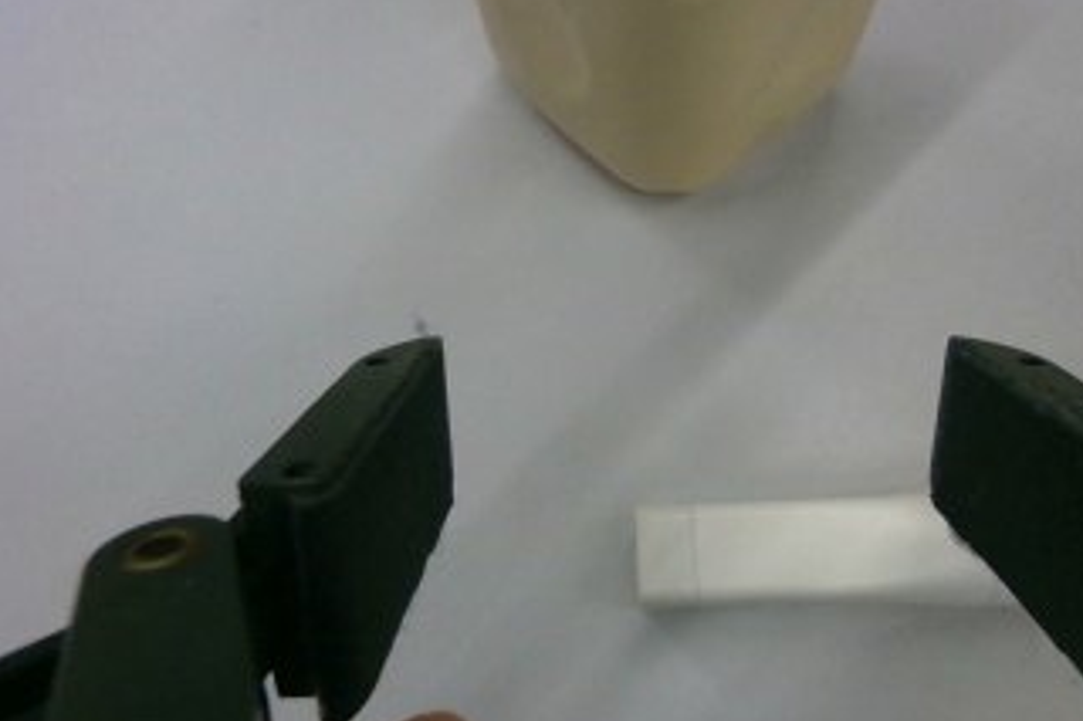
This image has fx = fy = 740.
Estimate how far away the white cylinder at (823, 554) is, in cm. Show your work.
Actual size ≈ 1.8 cm
Endpoints: (823, 503), (824, 597)
Apparent size = sqrt((824 - 823)^2 + (597 - 503)^2) = 94 px
Depth = focal length * actual size / apparent size = 740 * 1.8 / 94 = 14.2 cm
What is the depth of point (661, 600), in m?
0.145
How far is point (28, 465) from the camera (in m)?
0.174
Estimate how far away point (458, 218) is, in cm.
20.1
